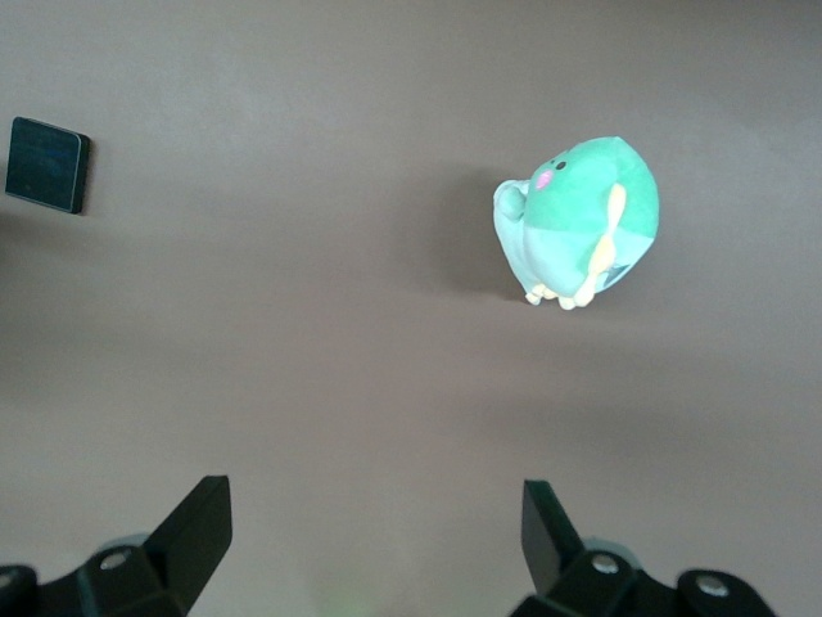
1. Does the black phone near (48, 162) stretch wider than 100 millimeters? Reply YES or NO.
NO.
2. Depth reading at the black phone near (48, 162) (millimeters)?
Roughly 528 millimeters from the viewpoint.
